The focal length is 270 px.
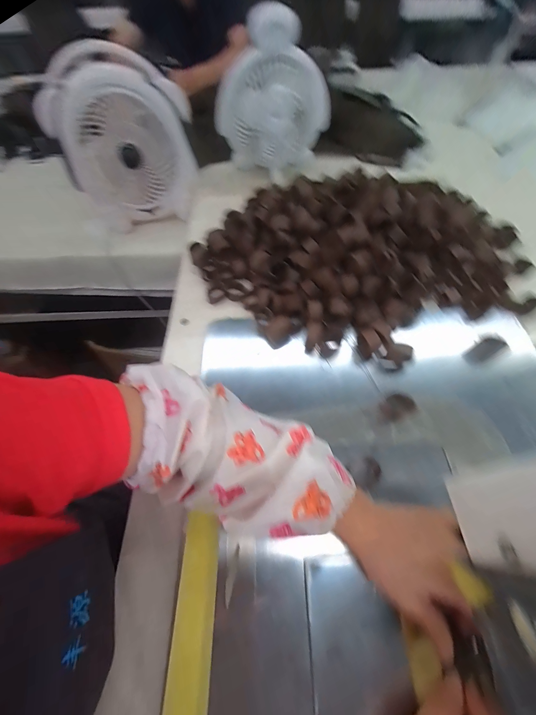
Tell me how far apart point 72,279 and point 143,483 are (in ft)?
1.830

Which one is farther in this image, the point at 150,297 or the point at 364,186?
the point at 150,297

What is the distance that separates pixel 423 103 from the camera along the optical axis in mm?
1102

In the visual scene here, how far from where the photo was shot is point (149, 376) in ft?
0.799

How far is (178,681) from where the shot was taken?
0.216m

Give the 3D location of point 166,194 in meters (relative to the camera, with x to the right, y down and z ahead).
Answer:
(-0.220, -0.354, 0.584)

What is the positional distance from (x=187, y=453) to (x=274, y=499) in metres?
0.083

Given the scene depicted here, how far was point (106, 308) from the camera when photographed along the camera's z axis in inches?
30.16

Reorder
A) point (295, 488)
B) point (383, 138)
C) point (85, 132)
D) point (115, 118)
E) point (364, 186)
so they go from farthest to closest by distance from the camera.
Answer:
point (383, 138), point (85, 132), point (115, 118), point (364, 186), point (295, 488)

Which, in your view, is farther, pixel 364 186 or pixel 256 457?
pixel 364 186

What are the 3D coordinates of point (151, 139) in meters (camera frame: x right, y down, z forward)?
(-0.244, -0.456, 0.561)

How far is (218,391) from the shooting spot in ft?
0.899

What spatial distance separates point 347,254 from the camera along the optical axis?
0.377 meters

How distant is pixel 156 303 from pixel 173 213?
22.0 centimetres

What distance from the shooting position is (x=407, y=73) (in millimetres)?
1091

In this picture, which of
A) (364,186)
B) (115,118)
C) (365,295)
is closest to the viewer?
(365,295)

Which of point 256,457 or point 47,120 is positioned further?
point 47,120

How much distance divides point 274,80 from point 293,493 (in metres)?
0.812

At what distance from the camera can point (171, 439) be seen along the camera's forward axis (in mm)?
233

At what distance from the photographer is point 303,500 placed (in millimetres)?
216

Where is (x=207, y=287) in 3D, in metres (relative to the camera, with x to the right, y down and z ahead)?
(-0.101, -0.116, 0.446)

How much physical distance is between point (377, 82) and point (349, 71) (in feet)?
0.429

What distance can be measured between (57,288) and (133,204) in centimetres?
26.7
